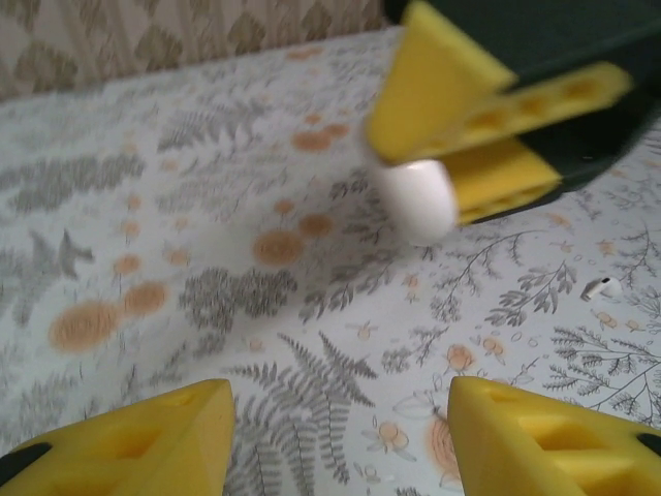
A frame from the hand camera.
Of the surface at x=254, y=459 and the surface at x=301, y=69, the one with the larger depth is the surface at x=301, y=69.
Of the surface at x=57, y=453 and the surface at x=94, y=265, the one with the larger depth is the surface at x=94, y=265.
Of the surface at x=252, y=136 and the surface at x=365, y=338, the one with the larger depth is the surface at x=252, y=136.
In the real scene, the surface at x=301, y=69 and the surface at x=254, y=459 are separated by 0.548 metres, point to point.
The surface at x=484, y=414 has a depth from the camera of 0.071 metres.
